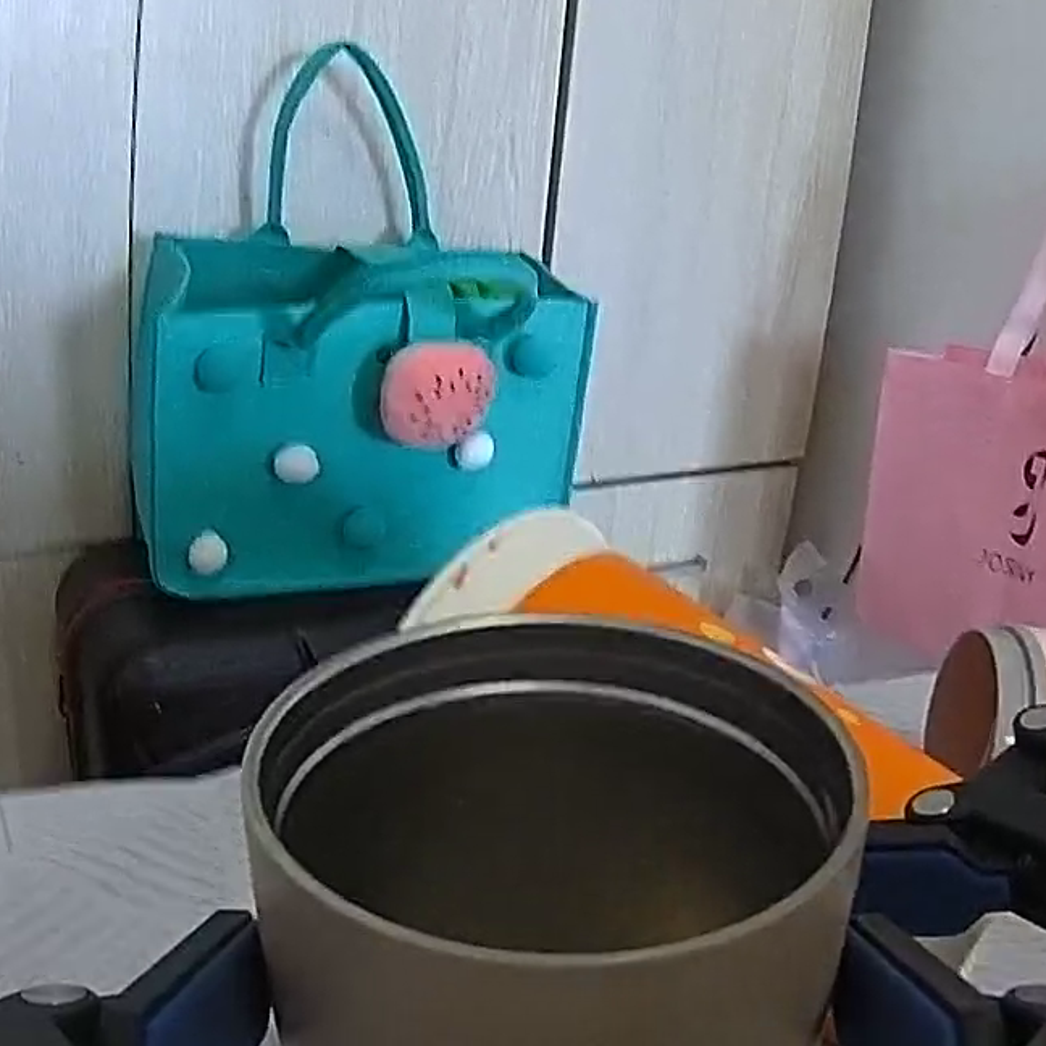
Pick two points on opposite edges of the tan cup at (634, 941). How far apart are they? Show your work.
True size ≈ 6.0 cm
Edge pixels: (262, 934), (840, 946)
Apparent size = √((840 − 262)² + (946 − 934)²) = 578 px
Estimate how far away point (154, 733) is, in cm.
72.3
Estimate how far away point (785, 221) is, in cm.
107.5
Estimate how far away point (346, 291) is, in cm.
66.8
